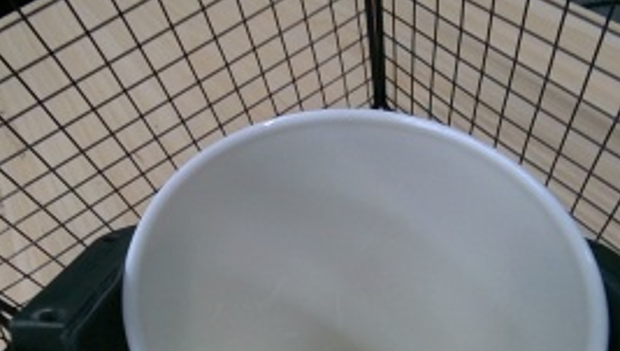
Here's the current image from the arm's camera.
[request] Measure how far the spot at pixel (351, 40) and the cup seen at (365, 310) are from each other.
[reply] 23.5 centimeters.
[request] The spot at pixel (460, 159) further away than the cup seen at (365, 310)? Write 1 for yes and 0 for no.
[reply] 0
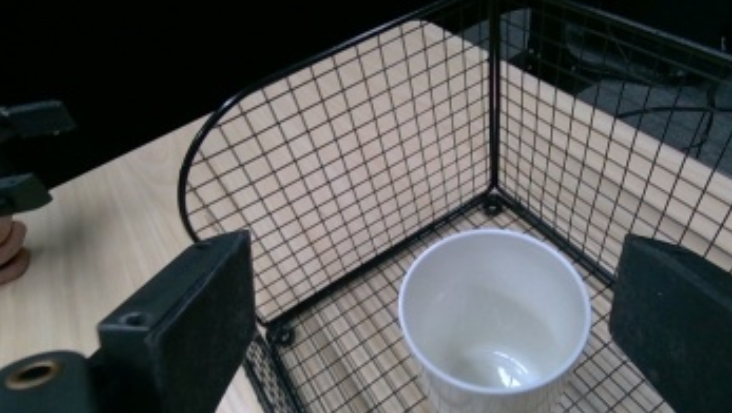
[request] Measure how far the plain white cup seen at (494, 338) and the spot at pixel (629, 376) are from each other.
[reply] 7.6 centimeters.
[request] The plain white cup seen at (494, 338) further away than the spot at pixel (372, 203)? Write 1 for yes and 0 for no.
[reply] 0
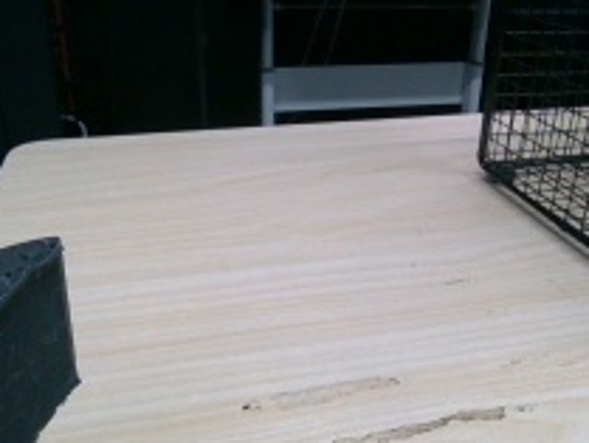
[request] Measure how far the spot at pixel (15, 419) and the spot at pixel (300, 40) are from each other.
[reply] 202.8 centimeters.
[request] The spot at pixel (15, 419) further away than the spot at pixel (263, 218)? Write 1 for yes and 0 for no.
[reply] 0
